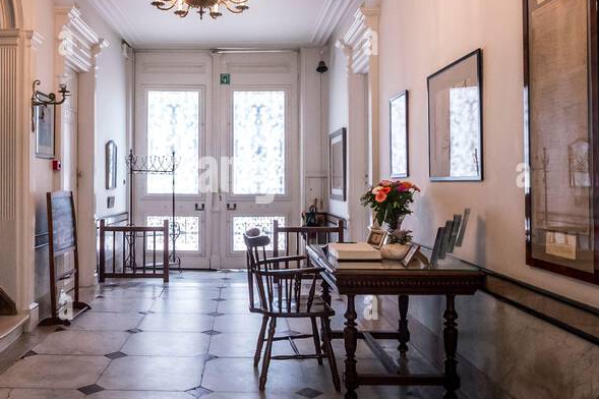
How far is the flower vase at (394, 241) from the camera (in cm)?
375.7
